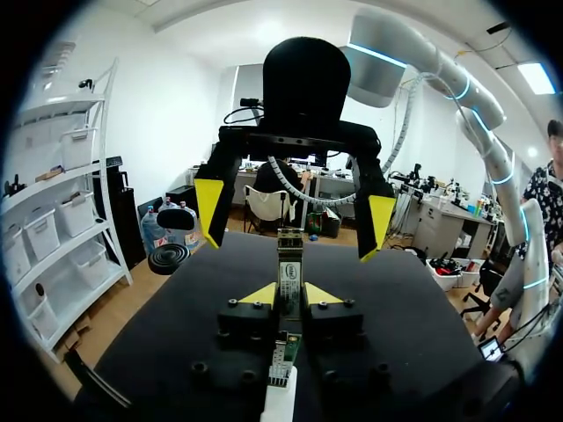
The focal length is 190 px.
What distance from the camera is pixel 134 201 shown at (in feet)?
4.046

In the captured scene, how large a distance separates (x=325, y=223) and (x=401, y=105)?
241.1cm

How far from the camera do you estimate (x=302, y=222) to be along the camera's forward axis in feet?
7.791

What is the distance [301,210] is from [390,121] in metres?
2.069

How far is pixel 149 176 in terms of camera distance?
1.698m

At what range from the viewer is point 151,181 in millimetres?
1755

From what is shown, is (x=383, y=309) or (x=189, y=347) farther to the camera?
(x=383, y=309)

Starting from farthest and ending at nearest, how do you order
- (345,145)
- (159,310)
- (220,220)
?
(159,310), (345,145), (220,220)

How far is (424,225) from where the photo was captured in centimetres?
159.3

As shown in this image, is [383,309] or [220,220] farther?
[383,309]

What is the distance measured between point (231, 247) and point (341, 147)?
446 mm

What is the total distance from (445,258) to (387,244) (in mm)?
900

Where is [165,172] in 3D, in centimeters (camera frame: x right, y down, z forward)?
(-161.4, -54.9, 197.2)

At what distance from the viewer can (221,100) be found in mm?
2694

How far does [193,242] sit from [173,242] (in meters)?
0.226

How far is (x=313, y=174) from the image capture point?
232.5 cm

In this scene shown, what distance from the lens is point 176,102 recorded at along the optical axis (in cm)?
180.1

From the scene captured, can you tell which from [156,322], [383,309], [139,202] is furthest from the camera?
[139,202]

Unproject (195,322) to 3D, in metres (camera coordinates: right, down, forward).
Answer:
(-0.163, 0.186, 0.250)

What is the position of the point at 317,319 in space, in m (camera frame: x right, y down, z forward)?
(0.012, 0.046, 0.072)

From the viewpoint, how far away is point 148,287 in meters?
1.114

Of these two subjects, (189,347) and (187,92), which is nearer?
(189,347)

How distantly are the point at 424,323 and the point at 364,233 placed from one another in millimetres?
350
